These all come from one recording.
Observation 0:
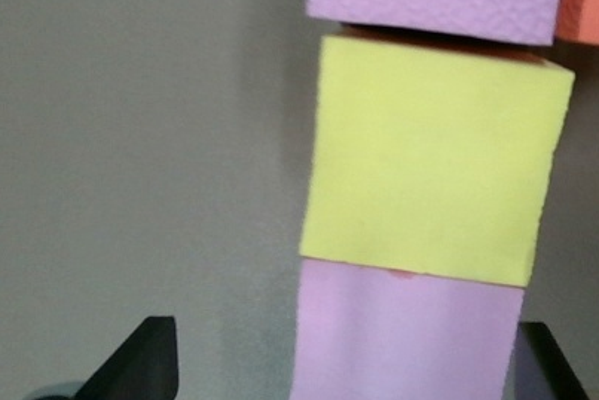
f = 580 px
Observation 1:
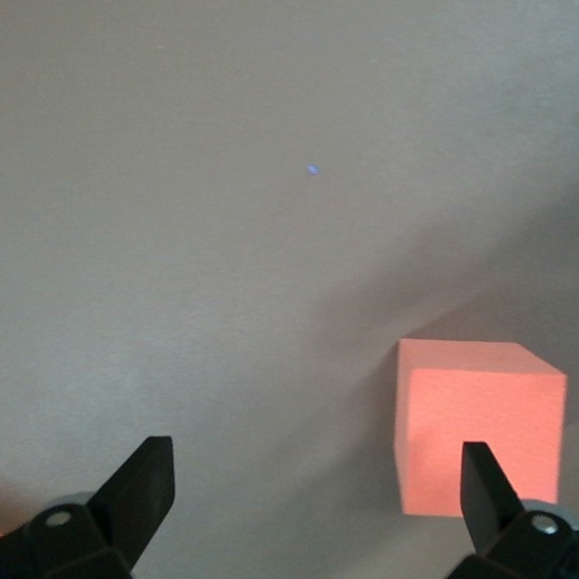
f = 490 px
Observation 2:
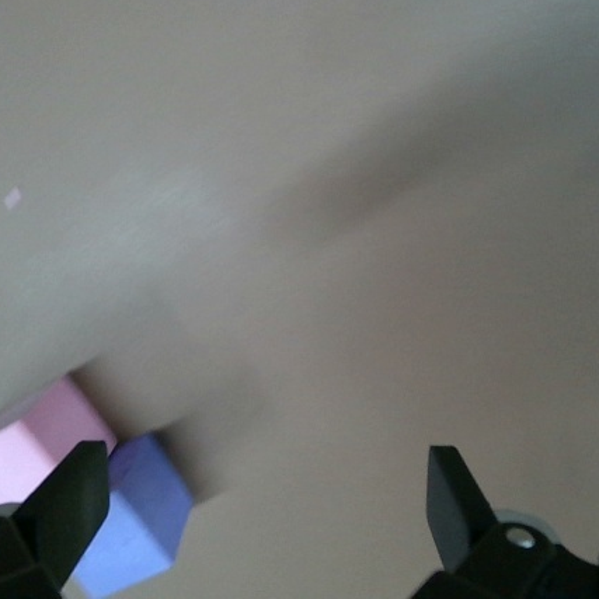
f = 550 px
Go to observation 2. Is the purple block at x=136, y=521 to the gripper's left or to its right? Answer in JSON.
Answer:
{"estimate": "left"}
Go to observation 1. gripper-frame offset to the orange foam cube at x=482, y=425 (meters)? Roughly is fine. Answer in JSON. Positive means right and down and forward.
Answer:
{"right_m": 0.06, "down_m": 0.00, "forward_m": 0.03}
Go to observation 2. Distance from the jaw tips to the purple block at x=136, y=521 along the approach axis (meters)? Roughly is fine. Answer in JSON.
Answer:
{"estimate_m": 0.14}
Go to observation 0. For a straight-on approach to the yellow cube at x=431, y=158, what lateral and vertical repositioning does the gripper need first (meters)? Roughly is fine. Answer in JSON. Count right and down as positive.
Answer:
{"right_m": 0.02, "down_m": -0.06}
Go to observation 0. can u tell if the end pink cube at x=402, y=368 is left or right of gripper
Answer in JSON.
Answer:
{"estimate": "right"}
